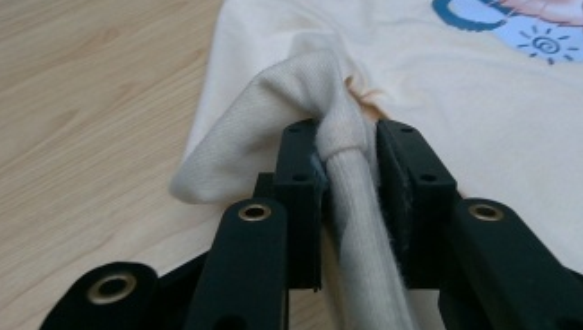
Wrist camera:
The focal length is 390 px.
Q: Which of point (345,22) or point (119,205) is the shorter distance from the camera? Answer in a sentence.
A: It's point (119,205).
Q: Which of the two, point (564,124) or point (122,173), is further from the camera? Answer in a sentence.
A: Point (122,173) is more distant.
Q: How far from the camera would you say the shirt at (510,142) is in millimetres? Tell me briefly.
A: Looks like 181 millimetres.
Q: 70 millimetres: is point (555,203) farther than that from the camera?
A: Yes.
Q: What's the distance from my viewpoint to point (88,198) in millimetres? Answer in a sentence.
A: I'd say 204 millimetres.
